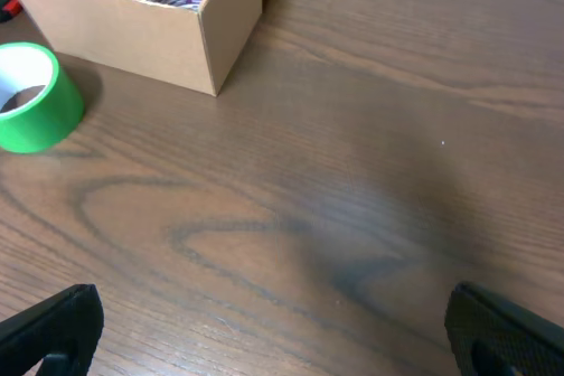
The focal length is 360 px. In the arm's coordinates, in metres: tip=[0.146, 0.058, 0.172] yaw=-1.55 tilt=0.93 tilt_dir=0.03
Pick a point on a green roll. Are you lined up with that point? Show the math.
Green roll: at (18, 67)
Where the gripper would land if lowered vertically: (273, 352)
Offset right in the picture ≈ -0.243 m
Offset up in the picture ≈ 0.239 m
Picture right, in the arm's axes = (cos(yaw), sin(yaw)) = (cos(-1.55), sin(-1.55)) = (0.021, -1.000)
Picture up, in the arm's axes = (-sin(yaw), cos(yaw)) = (1.000, 0.021)
Move = offset right × picture right + offset up × picture up = -0.243 × (0.021, -1.000) + 0.239 × (1.000, 0.021) = (0.234, 0.248) m
Goal = tip + move = (0.146, 0.058) + (0.234, 0.248) = (0.380, 0.306) m
Length of the move = √(0.234² + 0.248²) = 0.341 m
Lined up (within 0.02 m)? 0.341 ≥ 0.02, so no
